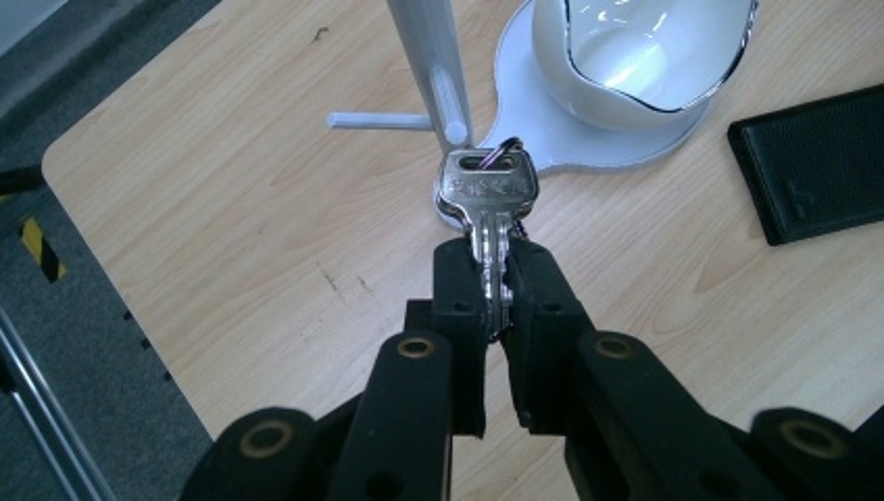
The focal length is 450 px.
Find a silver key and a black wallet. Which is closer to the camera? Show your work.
Silver key: pixel (486, 195), depth ≈ 12.5 cm
Black wallet: pixel (807, 147), depth ≈ 31.3 cm
Compare the depths: 12.5 < 31.3
Closer to the camera: silver key
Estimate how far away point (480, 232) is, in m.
0.116
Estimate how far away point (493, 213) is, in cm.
12.0
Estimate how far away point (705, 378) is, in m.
0.309
